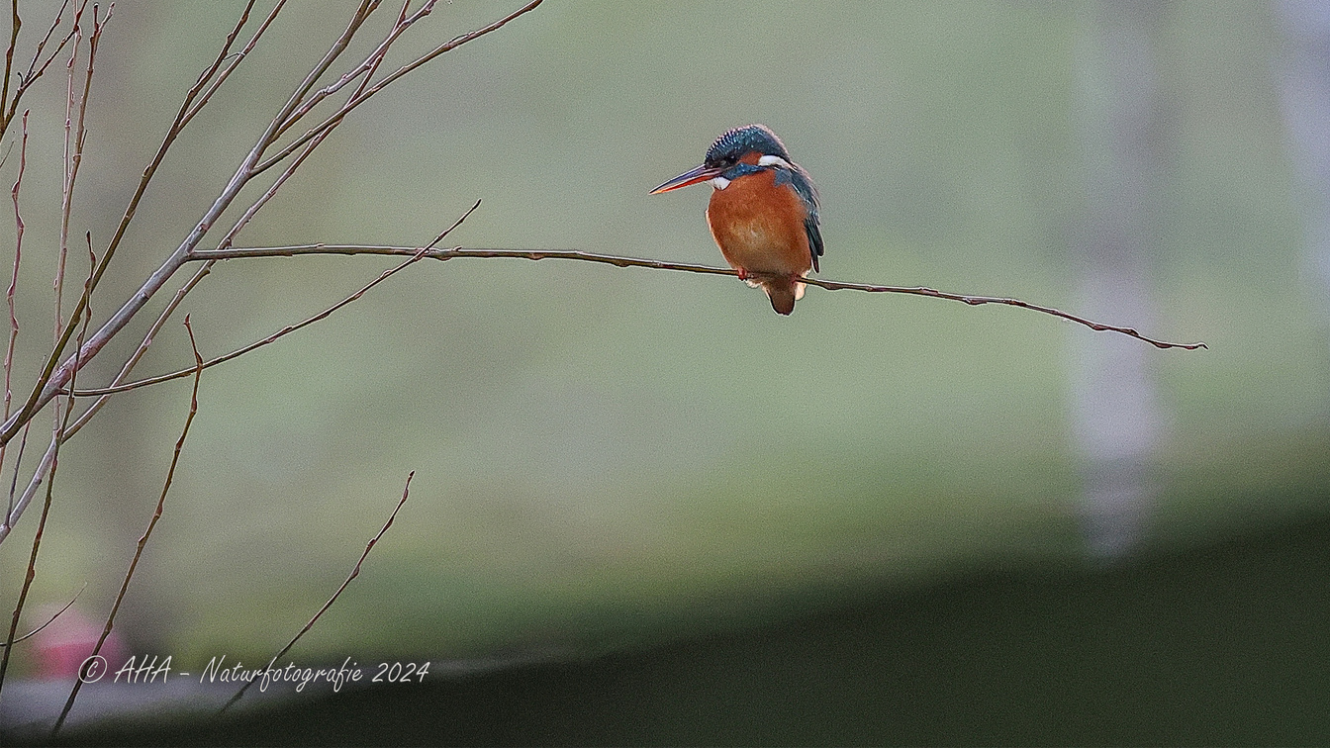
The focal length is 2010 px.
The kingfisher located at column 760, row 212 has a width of 0.07 metres.
